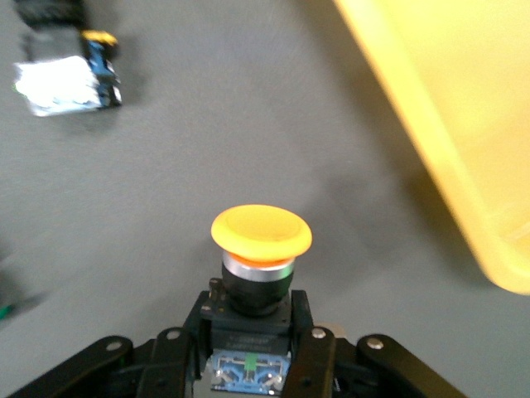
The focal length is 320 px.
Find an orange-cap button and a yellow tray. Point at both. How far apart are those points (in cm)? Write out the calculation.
Orange-cap button: at (263, 234), depth ~ 12.2 cm
Yellow tray: at (450, 60), depth ~ 18.5 cm
Offset across the image ~ 14.4 cm
Depth offset = 18.5 - 12.2 = 6.3 cm
Straight-line distance = sqrt(offset across the image**2 + depth offset**2) = sqrt(14.4**2 + 6.3**2) = 15.7 cm
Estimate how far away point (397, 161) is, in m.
0.204
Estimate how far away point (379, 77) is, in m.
0.162
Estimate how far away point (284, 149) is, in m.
0.200
